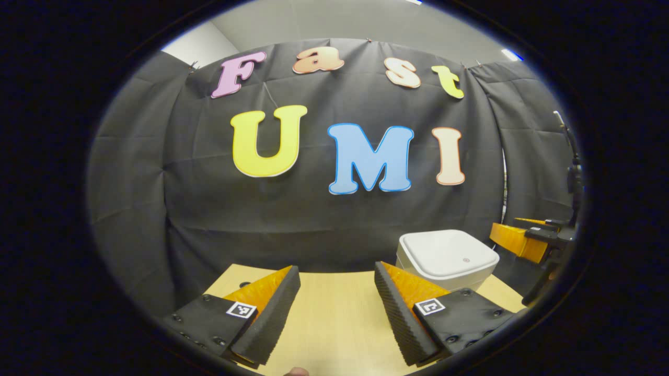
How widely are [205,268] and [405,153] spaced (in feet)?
4.266

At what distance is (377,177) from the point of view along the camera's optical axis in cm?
70.6

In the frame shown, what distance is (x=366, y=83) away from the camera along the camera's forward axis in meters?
0.668

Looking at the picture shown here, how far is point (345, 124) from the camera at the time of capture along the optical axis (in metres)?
0.674

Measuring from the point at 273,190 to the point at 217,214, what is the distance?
32.1 centimetres

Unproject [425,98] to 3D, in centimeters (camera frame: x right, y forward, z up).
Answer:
(50.0, 67.5, 58.3)

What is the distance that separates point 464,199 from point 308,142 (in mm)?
925

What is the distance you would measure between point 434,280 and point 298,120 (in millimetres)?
763

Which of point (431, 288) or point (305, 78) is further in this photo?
point (305, 78)

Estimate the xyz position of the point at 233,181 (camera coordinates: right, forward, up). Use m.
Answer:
(-0.438, 0.640, 0.054)

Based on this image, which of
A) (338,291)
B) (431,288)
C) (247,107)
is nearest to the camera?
(431,288)

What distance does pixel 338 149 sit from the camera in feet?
2.217

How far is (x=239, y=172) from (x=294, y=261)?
525mm

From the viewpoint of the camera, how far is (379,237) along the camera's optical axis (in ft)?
2.428

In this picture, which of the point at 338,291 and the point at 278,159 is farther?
the point at 278,159

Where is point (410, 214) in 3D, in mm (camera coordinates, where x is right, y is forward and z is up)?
(374, 747, -122)

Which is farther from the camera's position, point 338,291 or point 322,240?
point 322,240

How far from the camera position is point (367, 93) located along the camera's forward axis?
674mm

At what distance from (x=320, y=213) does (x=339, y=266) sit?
31.8 centimetres

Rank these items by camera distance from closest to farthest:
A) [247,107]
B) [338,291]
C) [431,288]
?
[431,288] → [338,291] → [247,107]

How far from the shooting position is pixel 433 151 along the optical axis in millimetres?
730

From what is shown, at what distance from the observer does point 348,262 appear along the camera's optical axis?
736 mm

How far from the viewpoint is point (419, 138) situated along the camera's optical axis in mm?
714
